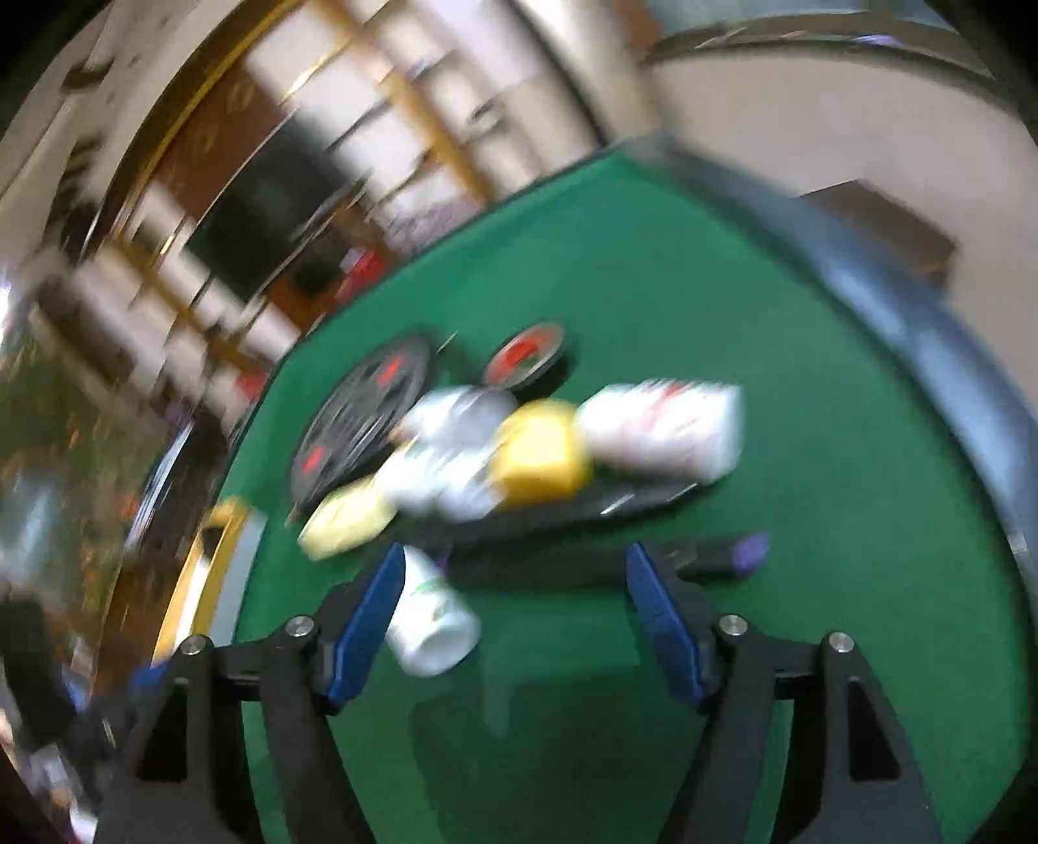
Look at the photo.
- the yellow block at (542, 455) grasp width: 5 cm
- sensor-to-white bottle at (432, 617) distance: 16 cm
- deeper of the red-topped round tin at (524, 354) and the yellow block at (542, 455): the red-topped round tin
